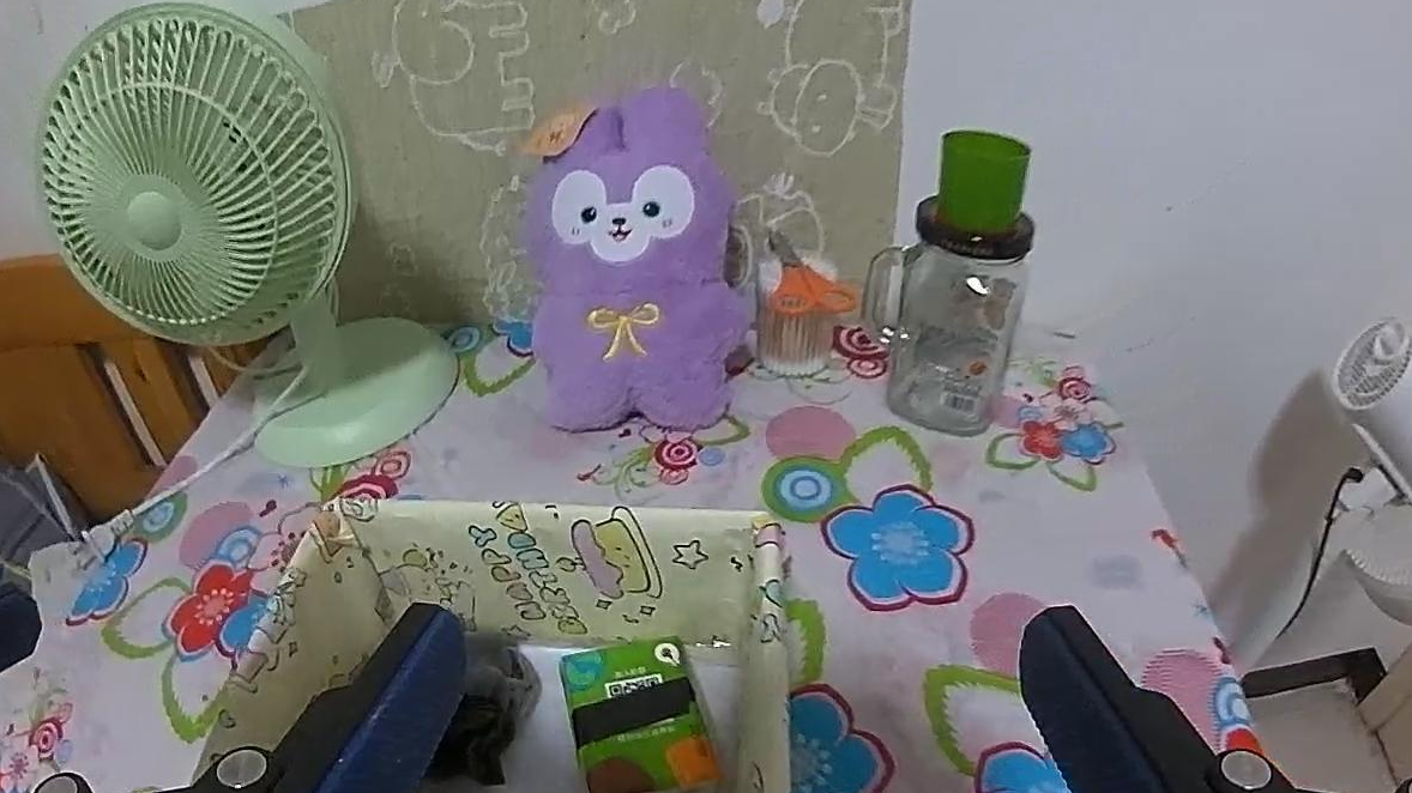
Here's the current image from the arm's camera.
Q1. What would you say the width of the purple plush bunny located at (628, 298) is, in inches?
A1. 4.8 in

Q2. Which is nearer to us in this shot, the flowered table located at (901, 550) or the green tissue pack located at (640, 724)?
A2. the green tissue pack

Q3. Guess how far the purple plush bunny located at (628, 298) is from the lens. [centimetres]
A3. 44.4 cm

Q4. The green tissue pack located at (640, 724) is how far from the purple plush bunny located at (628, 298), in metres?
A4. 0.258 m

